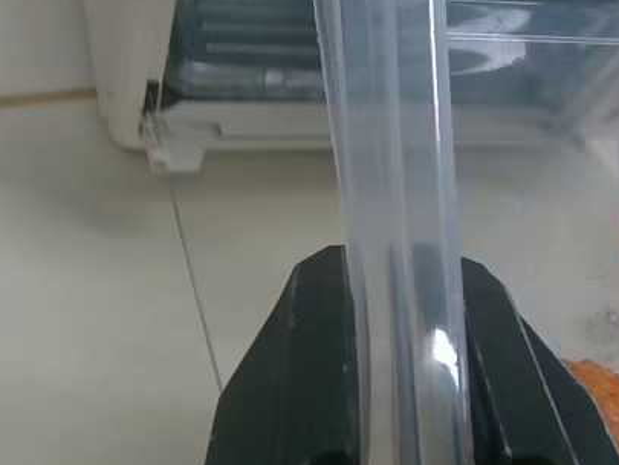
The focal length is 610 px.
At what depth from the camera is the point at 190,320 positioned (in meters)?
0.22

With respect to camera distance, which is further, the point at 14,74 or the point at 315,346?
the point at 14,74

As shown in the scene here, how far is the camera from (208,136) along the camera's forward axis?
0.26m

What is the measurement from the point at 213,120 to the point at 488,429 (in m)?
0.21

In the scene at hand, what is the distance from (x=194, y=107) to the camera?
246mm

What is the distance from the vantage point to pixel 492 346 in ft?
0.23

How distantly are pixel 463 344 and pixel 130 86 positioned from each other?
0.711 feet

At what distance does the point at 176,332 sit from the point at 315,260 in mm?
150

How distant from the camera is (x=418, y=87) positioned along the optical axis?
0.253 ft

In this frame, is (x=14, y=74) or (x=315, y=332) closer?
(x=315, y=332)

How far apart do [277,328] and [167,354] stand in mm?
153

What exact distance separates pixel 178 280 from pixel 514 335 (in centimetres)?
17.6

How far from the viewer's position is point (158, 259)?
23.3cm

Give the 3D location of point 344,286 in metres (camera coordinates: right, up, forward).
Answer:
(0.005, -0.007, 0.076)

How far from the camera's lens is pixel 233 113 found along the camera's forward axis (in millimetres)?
247

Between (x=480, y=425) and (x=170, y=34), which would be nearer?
(x=480, y=425)

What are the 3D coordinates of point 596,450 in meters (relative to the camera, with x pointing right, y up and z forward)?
(0.029, -0.022, 0.059)

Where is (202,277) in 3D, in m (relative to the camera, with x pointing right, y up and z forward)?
(-0.040, -0.017, 0.234)

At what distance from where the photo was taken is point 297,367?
0.217 feet

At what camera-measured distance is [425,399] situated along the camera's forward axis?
66mm

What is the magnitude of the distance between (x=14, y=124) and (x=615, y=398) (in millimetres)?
234
